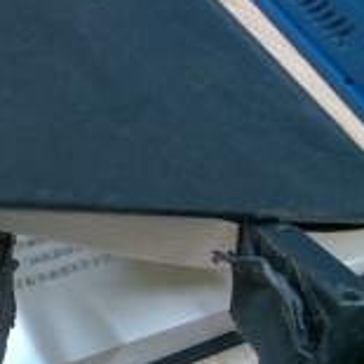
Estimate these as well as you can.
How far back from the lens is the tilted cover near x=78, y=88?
9.3cm.
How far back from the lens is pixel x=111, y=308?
13.6cm.
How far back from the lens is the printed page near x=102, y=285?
14.2cm.
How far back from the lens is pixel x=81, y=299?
13.7cm.
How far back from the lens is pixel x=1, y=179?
6.7cm.
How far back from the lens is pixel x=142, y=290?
14.2cm.
